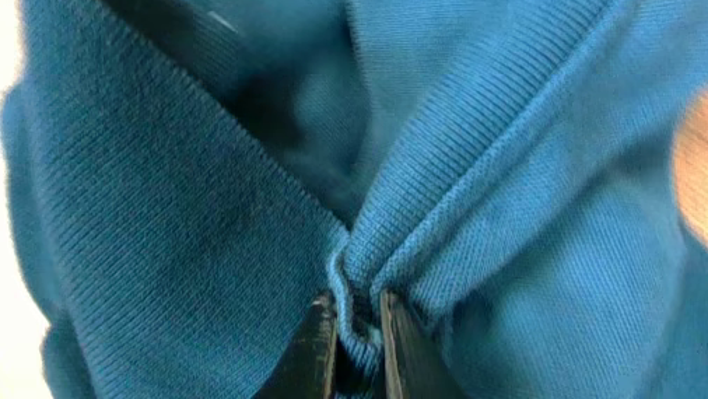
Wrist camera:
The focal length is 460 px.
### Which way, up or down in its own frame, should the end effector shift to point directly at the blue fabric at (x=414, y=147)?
up

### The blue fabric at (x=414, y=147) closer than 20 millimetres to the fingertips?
no

